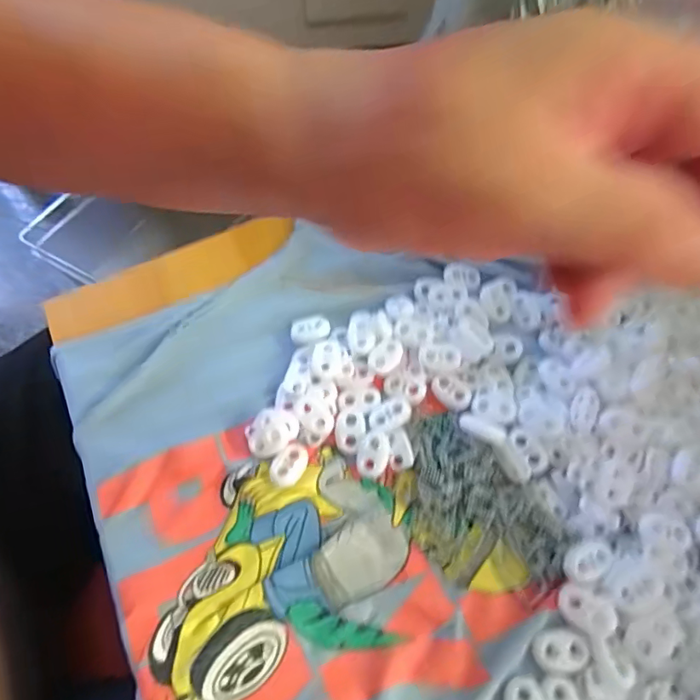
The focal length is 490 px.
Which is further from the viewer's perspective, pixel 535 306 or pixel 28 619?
pixel 28 619

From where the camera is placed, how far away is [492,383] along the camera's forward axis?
0.838ft

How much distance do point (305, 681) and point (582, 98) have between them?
0.731ft

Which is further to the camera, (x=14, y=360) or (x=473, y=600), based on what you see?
(x=14, y=360)

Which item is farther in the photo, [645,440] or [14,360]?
[14,360]

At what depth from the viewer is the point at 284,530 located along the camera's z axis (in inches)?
8.92

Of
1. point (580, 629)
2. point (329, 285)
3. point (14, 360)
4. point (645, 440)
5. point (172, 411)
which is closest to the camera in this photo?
point (580, 629)

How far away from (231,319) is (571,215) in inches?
8.31

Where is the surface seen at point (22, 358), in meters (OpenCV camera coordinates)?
(-0.282, 0.007, 0.419)

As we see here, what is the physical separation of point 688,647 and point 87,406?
0.298m

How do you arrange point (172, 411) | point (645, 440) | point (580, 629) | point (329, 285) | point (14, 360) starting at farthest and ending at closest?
point (14, 360) > point (329, 285) > point (172, 411) > point (645, 440) > point (580, 629)

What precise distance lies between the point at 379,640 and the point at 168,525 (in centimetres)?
10.8

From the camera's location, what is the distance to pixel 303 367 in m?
0.258

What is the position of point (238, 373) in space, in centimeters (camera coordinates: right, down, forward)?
(-6.1, 1.3, 26.7)

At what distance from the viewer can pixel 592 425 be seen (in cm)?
23.6

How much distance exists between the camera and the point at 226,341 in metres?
0.278

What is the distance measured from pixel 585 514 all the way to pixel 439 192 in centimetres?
18.1

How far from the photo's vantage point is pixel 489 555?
0.724ft

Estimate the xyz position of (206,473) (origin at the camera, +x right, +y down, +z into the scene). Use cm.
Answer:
(-7.0, 6.0, 23.9)

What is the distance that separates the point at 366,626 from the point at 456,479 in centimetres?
7.5

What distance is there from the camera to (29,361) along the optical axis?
41.2cm

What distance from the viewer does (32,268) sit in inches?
39.50

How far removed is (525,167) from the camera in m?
0.105
